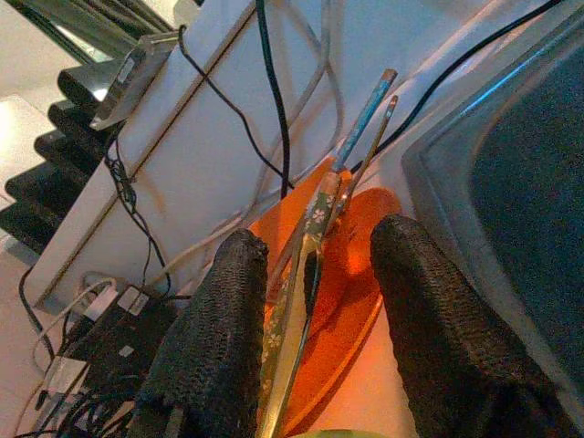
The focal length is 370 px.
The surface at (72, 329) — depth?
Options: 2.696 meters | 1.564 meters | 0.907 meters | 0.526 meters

0.526 meters

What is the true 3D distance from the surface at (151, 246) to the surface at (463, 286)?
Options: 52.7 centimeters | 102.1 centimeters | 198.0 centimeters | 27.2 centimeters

52.7 centimeters

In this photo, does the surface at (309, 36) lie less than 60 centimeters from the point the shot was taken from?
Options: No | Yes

Yes

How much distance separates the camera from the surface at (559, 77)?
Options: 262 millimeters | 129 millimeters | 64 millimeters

262 millimeters

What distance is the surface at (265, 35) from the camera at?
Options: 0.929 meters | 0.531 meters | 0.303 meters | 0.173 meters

0.303 meters

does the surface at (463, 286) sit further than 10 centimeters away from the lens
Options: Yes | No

No

